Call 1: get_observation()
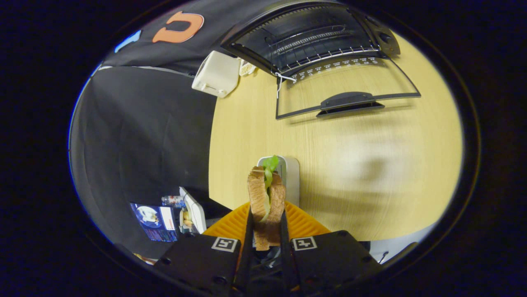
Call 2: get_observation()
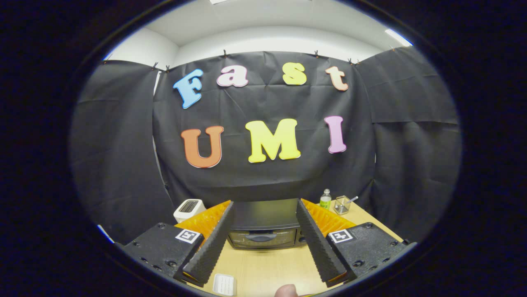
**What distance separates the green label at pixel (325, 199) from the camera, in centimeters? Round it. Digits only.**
61

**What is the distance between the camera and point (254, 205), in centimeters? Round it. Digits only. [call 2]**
57

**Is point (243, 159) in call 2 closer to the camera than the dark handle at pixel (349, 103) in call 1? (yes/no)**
No.

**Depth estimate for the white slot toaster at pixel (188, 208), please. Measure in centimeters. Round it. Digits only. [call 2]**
54

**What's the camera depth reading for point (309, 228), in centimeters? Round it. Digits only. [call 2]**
9

